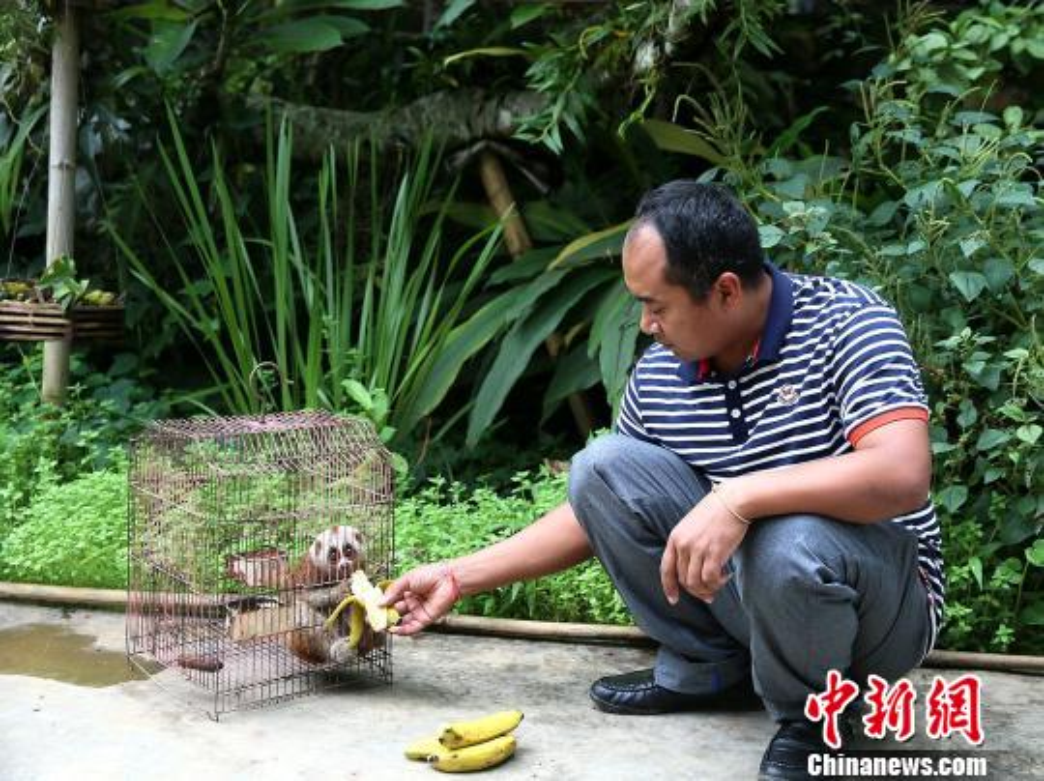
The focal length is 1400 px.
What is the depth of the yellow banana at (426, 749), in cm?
271.9
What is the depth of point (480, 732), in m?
2.736
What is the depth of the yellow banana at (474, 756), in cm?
266.2
